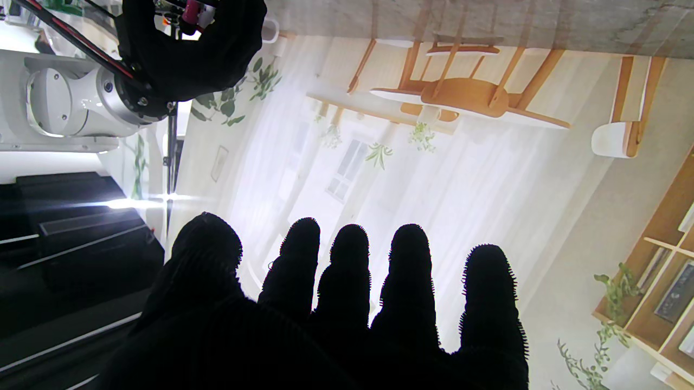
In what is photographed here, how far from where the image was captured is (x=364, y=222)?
0.651 metres

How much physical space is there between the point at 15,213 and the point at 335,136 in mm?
3545

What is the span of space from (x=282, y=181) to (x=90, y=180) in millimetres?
3519

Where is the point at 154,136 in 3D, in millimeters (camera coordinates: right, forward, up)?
(-930, 1483, 316)

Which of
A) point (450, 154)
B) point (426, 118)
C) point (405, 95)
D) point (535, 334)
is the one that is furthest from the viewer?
point (405, 95)

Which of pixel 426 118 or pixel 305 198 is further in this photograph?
pixel 305 198

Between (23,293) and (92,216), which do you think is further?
(92,216)

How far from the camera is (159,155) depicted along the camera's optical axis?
1452 mm

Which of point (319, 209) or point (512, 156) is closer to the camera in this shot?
point (512, 156)

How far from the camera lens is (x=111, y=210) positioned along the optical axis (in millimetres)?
3093

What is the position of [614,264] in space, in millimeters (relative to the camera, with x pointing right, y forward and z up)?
(352, 374, -84)

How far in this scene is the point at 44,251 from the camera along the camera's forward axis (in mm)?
2578

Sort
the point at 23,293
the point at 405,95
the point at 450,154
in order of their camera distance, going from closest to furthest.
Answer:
the point at 450,154 < the point at 405,95 < the point at 23,293

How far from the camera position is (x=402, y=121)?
0.636m

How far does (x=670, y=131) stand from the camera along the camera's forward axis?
1.176 ft

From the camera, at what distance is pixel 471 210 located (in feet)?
1.640

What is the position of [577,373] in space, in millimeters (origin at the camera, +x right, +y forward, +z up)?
(317, 388, -232)

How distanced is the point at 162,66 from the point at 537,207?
51.3cm

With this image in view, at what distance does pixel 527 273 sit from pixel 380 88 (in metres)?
0.497

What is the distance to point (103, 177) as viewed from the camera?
3403 millimetres

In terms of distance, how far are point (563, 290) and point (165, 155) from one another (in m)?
1.546

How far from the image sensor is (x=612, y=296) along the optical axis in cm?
37.1

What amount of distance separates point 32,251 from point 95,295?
73.6cm
